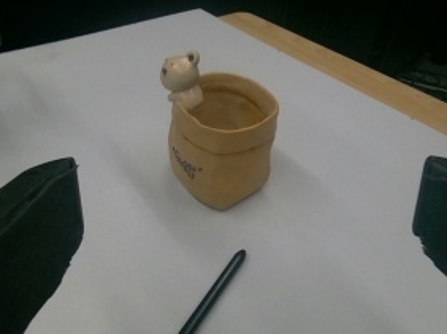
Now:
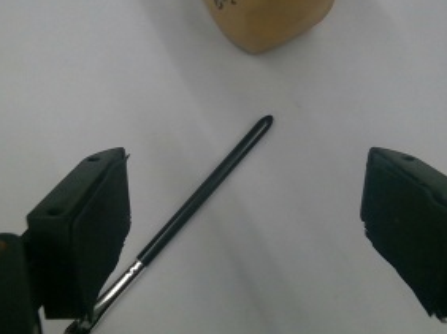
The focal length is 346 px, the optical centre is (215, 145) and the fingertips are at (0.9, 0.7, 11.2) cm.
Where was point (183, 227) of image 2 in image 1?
out of view
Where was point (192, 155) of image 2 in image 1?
[181, 291]
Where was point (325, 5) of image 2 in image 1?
[263, 166]
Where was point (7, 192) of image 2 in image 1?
out of view
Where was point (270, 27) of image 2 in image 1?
[228, 183]
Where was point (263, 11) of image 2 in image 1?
[220, 170]
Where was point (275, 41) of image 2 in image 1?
[235, 197]
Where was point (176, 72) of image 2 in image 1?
[163, 230]
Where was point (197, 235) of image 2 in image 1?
out of view
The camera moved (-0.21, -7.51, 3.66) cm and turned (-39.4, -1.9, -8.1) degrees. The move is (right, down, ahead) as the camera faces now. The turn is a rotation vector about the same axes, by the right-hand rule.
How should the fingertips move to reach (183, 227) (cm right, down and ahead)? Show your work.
In image 1: out of view, so can't triangulate
Depth by eye ≈ 18.3 cm
Right of the camera = (x − centre x) × depth / focal length = (183 − 215) × 18.3 / 346 = -1.7 cm
Down from the camera = (y − centre y) × depth / focal length = (227 − 145) × 18.3 / 346 = 4.3 cm
From the fingertips = (right, down, depth) − fingertips = (-1.7, 4.3, 18.3) − (0.9, 0.7, 11.2) = (-2.6, 3.6, 7.1) cm
Between the fingers? no
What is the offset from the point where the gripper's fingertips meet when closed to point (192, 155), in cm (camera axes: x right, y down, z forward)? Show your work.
In image 1: (181, 291)
Lens distortion: small
Corrected for the turn = (181, 291) rotated by (39.4, 1.9, 8.1) degrees = (192, 38)
Disparity in y = 38 − 155 = -117 px
Pixels from centre = 38 − 145 = -107 px
Depth = (focal length × move down − pixels from centre × move ahead) / disparity = (346 × (-7.51) − (-107) × 3.66) / (-117) = (-2598.46 − (-391.62)) / (-117) = -2206.84 / (-117) = 18.9 cm
Right of the camera = (x − centre x) × depth / focal length = (192 − 215) × 18.9 / 346 = -1.3 cm
Down from the camera = (y − centre y) × depth / focal length = (155 − 145) × 18.9 / 346 = 0.5 cm
From the fingertips = (right, down, depth) − fingertips = (-1.3, 0.5, 18.9) − (0.9, 0.7, 11.2) = (-2.2, -0.2, 7.7) cm
Between the fingers? no
